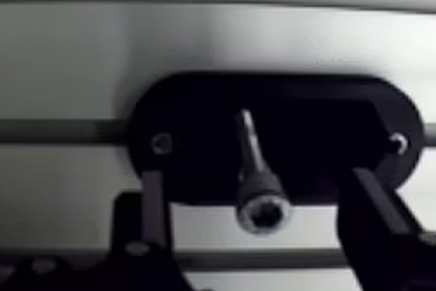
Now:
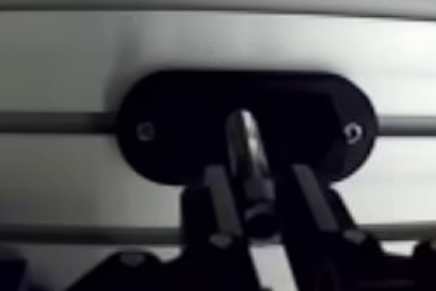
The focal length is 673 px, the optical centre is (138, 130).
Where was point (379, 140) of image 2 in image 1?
[425, 151]
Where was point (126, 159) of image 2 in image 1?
[139, 174]
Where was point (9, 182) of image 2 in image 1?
out of view
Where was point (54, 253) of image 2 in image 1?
hidden
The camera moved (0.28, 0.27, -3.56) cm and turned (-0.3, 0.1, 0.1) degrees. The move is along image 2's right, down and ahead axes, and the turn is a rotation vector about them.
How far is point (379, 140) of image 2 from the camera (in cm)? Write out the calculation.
Match in image 1: (425, 151)
Lens distortion: too large to triangulate
Estimated depth: about 27.0 cm
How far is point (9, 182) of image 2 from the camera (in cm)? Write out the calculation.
Match in image 1: out of view, so can't triangulate
Estimated depth: about 27.5 cm
